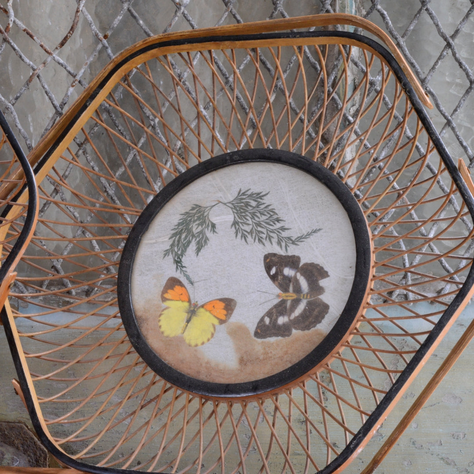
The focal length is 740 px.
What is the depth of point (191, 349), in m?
0.564
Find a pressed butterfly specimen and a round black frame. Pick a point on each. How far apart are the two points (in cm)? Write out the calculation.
Pressed butterfly specimen: at (292, 297), depth ~ 55.8 cm
Round black frame: at (327, 339), depth ~ 53.2 cm
Gap in the image plane ~ 3.7 cm
Depth gap = 55.8 - 53.2 = 2.6 cm
Total distance = sqrt(gap in the image plane**2 + depth gap**2) = sqrt(3.7**2 + 2.6**2) = 4.5 cm
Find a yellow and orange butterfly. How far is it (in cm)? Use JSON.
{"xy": [191, 314], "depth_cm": 57.6}
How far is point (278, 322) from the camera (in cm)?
55.2
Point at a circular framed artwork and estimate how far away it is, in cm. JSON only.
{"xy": [244, 272], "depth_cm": 57.8}
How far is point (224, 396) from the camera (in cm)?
53.8
